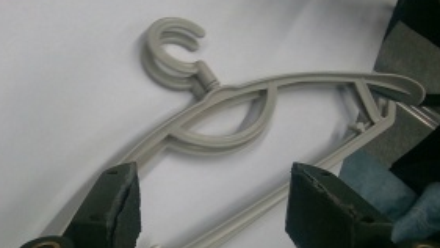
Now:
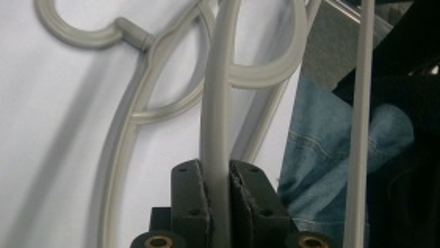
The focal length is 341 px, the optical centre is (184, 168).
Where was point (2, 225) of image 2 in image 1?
hidden
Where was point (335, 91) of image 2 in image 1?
[392, 169]
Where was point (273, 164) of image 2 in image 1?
hidden
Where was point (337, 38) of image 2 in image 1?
[398, 134]
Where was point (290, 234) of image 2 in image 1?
on the gripper
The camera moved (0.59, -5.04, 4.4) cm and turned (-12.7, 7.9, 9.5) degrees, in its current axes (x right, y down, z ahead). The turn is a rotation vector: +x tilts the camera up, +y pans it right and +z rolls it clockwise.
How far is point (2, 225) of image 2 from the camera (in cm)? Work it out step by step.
Same point in image 1: hidden, so can't triangulate
Depth by eye: about 19.5 cm
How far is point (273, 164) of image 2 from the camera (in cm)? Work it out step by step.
Same point in image 1: hidden, so can't triangulate
Depth by eye: about 26.7 cm
